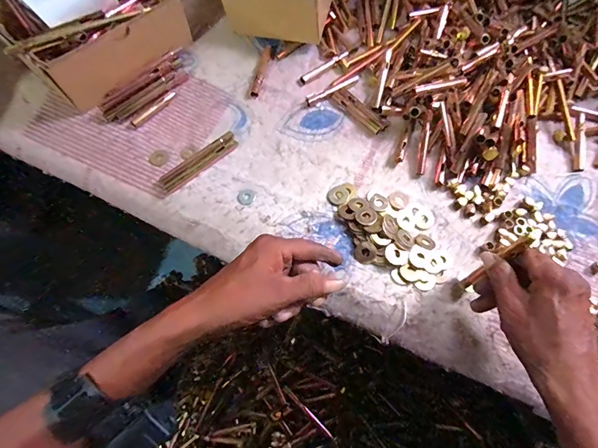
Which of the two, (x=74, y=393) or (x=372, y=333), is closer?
(x=74, y=393)

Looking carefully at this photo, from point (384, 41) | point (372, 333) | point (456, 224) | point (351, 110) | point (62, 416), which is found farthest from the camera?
point (384, 41)

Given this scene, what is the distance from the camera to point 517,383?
0.34m

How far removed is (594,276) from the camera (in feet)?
1.27

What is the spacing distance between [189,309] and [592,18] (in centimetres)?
70.7

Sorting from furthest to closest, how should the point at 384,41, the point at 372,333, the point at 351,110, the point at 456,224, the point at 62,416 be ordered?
the point at 384,41
the point at 351,110
the point at 456,224
the point at 372,333
the point at 62,416

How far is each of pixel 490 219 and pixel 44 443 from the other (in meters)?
0.47

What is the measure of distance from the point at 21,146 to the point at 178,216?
0.21 metres

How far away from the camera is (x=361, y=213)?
41.3cm

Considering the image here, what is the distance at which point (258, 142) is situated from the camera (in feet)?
1.52

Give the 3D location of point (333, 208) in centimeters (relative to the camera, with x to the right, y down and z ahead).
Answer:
(4.3, -1.9, 42.8)

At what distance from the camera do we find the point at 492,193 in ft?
1.38

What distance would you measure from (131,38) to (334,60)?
25.9cm

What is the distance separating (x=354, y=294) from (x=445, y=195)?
0.18 m

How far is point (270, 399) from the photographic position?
22.58 inches

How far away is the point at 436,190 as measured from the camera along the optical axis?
43.7 cm

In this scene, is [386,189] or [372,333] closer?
[372,333]

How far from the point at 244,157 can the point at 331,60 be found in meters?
0.20

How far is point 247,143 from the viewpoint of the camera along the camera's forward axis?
46.3 cm

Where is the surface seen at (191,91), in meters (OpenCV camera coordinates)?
(-0.140, -0.176, 0.485)

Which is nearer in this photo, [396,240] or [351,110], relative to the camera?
[396,240]

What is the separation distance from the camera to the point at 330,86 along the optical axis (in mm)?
491

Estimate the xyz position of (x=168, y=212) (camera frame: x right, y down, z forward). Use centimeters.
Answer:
(-15.2, -1.3, 43.4)
